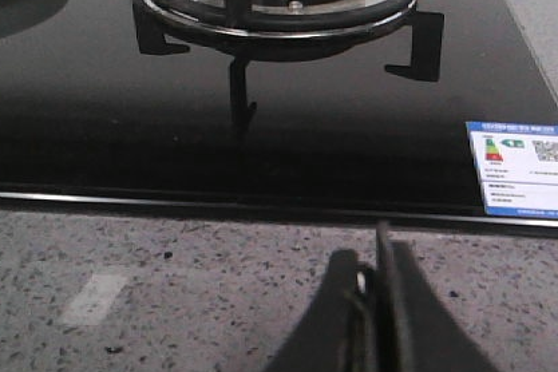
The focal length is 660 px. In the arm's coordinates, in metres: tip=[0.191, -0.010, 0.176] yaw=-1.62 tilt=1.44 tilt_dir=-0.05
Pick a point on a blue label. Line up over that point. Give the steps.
Blue label: pixel (538, 170)
Spot straight below the gripper: below the picture
Error right in the picture ≈ 0.066 m
Error up in the picture ≈ 0.128 m
Picture right, in the arm's axes = (cos(yaw), sin(yaw)) = (cos(-1.62), sin(-1.62)) = (-0.049, -0.999)
Picture up, in the arm's axes = (-sin(yaw), cos(yaw)) = (0.999, -0.049)
Move = error right × picture right + error up × picture up = 0.066 × (-0.049, -0.999) + 0.128 × (0.999, -0.049) = (0.125, -0.072) m
Target = tip + move = (0.191, -0.010) + (0.125, -0.072) = (0.316, -0.082) m
Length of the move = √(0.125² + (-0.072)²) = 0.144 m
Lined up before moving (within 0.02 m)? 0.144 ≥ 0.02, so no
